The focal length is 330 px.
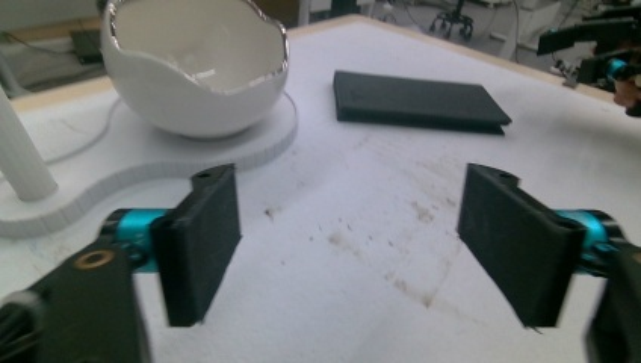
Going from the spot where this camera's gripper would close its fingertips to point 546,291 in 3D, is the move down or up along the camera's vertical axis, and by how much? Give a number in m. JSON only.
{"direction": "down", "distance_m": 0.017}

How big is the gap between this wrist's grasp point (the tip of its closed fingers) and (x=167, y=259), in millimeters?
61

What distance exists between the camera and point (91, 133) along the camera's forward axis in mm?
271

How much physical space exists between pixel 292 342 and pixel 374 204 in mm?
122

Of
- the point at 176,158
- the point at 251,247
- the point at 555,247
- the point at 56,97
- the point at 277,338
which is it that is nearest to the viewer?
the point at 555,247

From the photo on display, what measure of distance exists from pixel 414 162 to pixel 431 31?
330.0 cm

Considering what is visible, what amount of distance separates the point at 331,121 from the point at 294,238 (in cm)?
16.9

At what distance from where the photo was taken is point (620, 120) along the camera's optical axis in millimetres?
458

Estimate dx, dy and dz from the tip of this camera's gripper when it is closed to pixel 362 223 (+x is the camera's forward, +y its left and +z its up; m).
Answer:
(0.123, -0.020, -0.024)

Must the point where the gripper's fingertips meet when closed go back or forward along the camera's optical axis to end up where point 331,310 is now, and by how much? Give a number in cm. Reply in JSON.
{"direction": "forward", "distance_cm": 6.6}

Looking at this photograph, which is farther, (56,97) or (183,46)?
(56,97)

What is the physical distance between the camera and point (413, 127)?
1.178 feet

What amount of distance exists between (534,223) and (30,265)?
235 mm

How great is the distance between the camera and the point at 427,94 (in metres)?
0.381

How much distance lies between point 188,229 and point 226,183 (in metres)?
0.026

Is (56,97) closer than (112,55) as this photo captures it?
No

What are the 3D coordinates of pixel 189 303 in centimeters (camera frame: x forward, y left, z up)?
(7.6, 3.0, -2.8)

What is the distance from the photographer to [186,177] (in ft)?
0.821

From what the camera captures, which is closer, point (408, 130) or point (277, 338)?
point (277, 338)

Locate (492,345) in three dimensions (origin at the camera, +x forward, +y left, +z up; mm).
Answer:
(174, -93, -89)

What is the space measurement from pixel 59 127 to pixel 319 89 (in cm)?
26.9

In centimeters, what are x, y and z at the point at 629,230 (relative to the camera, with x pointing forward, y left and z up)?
(26.6, -25.4, -4.1)

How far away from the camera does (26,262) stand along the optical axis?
0.180m

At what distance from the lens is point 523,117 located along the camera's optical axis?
419mm

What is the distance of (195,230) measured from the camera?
3.02 inches

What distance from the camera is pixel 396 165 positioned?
29.9 centimetres

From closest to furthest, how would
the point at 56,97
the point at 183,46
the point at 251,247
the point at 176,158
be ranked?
the point at 251,247 → the point at 176,158 → the point at 183,46 → the point at 56,97
